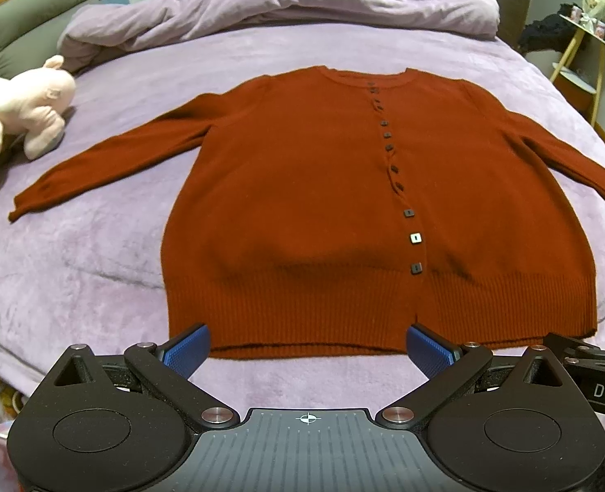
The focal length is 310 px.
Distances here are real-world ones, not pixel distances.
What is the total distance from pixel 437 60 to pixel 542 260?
53.9 centimetres

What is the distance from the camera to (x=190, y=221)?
31.0cm

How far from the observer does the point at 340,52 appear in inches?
23.00

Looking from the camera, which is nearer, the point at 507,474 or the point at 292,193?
the point at 507,474

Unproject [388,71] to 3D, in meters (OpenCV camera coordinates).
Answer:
(0.165, -0.341, 0.514)

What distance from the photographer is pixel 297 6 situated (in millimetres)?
727

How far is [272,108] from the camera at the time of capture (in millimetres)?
435

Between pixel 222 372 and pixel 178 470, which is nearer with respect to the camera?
pixel 178 470

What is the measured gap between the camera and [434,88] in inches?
18.15

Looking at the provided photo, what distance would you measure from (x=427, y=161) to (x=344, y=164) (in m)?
0.10

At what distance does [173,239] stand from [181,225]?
0.062 feet

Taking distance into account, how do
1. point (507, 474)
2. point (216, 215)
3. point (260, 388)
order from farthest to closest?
point (216, 215), point (260, 388), point (507, 474)

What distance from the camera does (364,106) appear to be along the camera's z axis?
0.42 meters

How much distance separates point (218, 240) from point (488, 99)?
51.2cm

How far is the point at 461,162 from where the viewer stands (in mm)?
340

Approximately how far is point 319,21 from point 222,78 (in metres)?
0.48

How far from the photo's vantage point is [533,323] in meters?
0.23

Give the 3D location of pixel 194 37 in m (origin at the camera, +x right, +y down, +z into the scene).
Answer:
(-0.348, -0.670, 0.778)

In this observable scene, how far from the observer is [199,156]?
1.219 ft

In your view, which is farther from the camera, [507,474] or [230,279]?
[230,279]

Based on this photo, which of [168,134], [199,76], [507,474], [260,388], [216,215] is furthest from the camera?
[199,76]

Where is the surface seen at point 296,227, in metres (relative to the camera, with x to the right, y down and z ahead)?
(-0.006, -0.018, 0.294)

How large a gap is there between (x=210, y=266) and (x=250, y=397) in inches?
4.90
